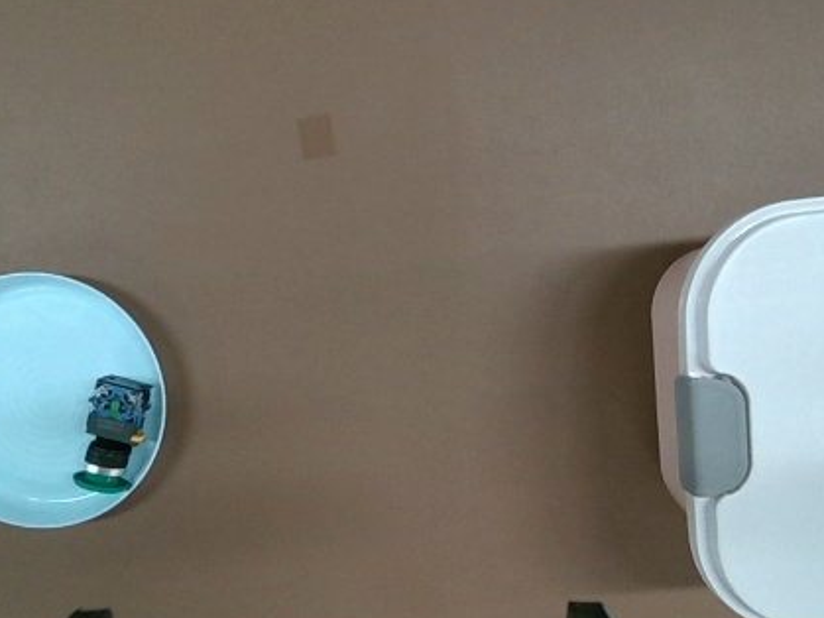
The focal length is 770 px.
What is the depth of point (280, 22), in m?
0.529
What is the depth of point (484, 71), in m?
0.530
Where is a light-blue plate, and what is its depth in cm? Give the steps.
Position in the image: (14, 353)
Endpoints: (36, 274), (36, 526)
Span in pixels = 526 − 274 = 252 px
Actual span ≈ 18.3 cm
Depth = focal length × actual span / span in pixels = 770 × 18.3 / 252 = 55.9 cm
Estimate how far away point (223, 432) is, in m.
0.558
